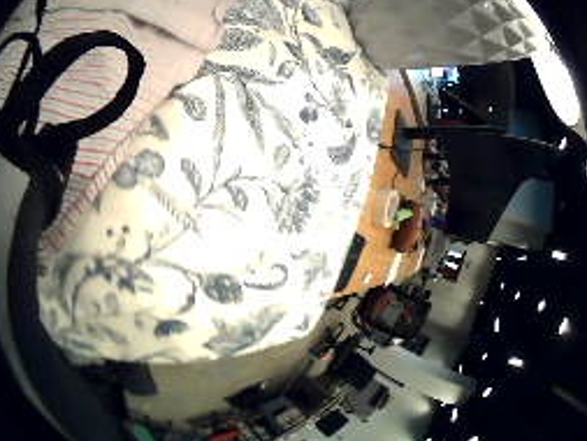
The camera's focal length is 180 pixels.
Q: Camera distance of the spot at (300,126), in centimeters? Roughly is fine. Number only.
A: 16
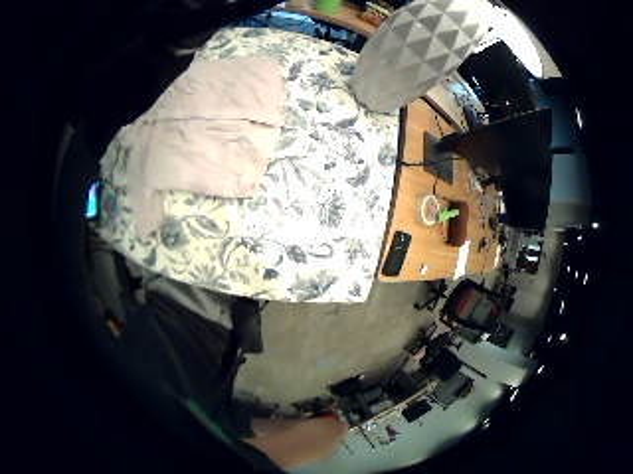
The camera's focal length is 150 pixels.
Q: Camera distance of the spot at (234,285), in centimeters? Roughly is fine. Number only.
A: 28
